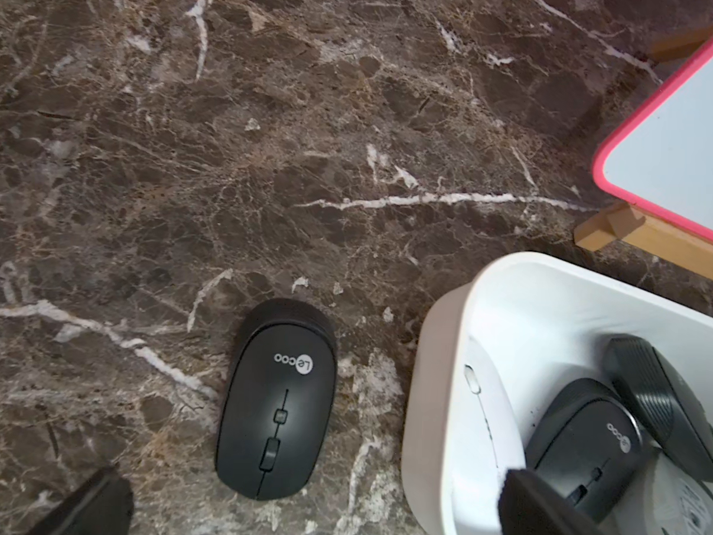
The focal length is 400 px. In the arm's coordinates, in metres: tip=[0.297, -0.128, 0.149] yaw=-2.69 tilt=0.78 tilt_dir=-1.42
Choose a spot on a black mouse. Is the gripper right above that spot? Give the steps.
Black mouse: pixel (282, 366)
Spot straight below the gripper: (252, 431)
Offset right in the image: about 0.013 m
Offset up in the image: about 0.029 m
Image right, in the arm's axes = (cos(yaw), sin(yaw)) = (cos(-2.69), sin(-2.69)) = (-0.900, -0.436)
Image up, in the arm's axes = (-sin(yaw), cos(yaw)) = (0.436, -0.900)
Move = offset right * image right + offset up * image up = 0.013 * (-0.900, -0.436) + 0.029 * (0.436, -0.900) = (0.001, -0.032) m
New position = tip + move = (0.297, -0.128) + (0.001, -0.032) = (0.298, -0.160) m
Length of the move = sqrt(0.001^2 + (-0.032)^2) = 0.032 m
Lined up (within 0.02 m)? 0.032 >= 0.02, so no
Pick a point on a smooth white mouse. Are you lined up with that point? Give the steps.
Smooth white mouse: pixel (491, 450)
Spot straight below the gripper: (252, 431)
Offset right in the image: about 0.131 m
Offset up in the image: about -0.012 m
Image right, in the arm's axes = (cos(yaw), sin(yaw)) = (cos(-2.69), sin(-2.69)) = (-0.900, -0.436)
Image up, in the arm's axes = (-sin(yaw), cos(yaw)) = (0.436, -0.900)
Move = offset right * image right + offset up * image up = 0.131 * (-0.900, -0.436) + (-0.012) * (0.436, -0.900) = (-0.123, -0.046) m
New position = tip + move = (0.297, -0.128) + (-0.123, -0.046) = (0.174, -0.174) m
Length of the move = sqrt((-0.123)^2 + (-0.046)^2) = 0.131 m
Lined up (within 0.02 m)? 0.131 >= 0.02, so no
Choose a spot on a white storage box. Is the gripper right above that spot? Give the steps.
White storage box: pixel (538, 307)
Spot straight below the gripper: (252, 431)
Offset right in the image: about 0.193 m
Offset up in the image: about 0.068 m
Image right, in the arm's axes = (cos(yaw), sin(yaw)) = (cos(-2.69), sin(-2.69)) = (-0.900, -0.436)
Image up, in the arm's axes = (-sin(yaw), cos(yaw)) = (0.436, -0.900)
Move = offset right * image right + offset up * image up = 0.193 * (-0.900, -0.436) + 0.068 * (0.436, -0.900) = (-0.144, -0.145) m
New position = tip + move = (0.297, -0.128) + (-0.144, -0.145) = (0.153, -0.273) m
Length of the move = sqrt((-0.144)^2 + (-0.145)^2) = 0.204 m
Lined up (within 0.02 m)? 0.204 >= 0.02, so no
